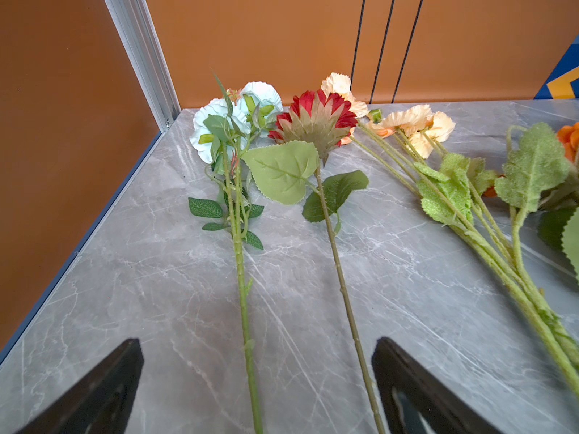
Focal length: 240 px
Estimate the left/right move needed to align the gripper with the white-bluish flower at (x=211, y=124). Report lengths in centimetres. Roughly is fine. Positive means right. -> -6
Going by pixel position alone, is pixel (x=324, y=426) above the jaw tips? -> no
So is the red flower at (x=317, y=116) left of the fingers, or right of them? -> right
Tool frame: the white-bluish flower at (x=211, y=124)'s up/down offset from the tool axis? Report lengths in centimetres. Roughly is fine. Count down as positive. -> -5
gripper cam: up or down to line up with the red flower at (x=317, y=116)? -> up
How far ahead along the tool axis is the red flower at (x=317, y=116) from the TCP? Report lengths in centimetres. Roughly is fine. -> 21
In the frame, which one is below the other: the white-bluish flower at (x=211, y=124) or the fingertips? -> the fingertips
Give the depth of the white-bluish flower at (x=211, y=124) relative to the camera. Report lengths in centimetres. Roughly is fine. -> 29
